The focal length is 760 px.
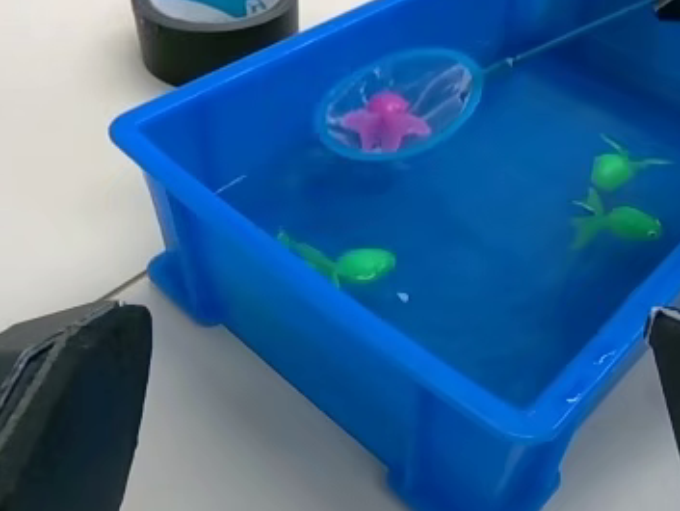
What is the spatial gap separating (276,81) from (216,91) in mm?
29

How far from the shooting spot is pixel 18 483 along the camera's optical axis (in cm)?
6.1

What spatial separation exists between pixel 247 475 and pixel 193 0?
0.986 ft

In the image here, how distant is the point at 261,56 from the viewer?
11.96 inches

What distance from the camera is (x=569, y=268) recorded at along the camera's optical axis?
1.018 feet

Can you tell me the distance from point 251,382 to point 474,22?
0.226 m

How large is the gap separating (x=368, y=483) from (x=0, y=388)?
0.670 ft

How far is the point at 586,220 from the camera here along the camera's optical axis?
13.01 inches

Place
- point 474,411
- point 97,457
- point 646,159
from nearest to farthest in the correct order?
point 97,457
point 474,411
point 646,159

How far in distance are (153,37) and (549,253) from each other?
9.58 inches

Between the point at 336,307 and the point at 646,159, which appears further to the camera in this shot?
the point at 646,159

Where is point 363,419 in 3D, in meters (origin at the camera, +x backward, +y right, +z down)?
(-0.249, 0.008, 0.054)

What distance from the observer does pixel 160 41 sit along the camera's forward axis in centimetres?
41.2

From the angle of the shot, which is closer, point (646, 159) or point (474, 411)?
point (474, 411)

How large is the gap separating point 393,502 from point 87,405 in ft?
0.635

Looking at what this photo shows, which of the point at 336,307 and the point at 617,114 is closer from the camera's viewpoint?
the point at 336,307

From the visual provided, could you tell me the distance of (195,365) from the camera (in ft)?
0.959

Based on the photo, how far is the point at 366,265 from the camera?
0.302 m

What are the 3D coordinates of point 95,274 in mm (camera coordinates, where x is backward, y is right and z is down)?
(-322, -102, 8)

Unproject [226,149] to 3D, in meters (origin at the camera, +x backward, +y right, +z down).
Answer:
(-0.308, -0.045, -0.042)

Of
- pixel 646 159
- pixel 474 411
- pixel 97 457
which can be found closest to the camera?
pixel 97 457

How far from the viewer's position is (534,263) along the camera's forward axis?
313 mm

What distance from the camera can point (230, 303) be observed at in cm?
28.0
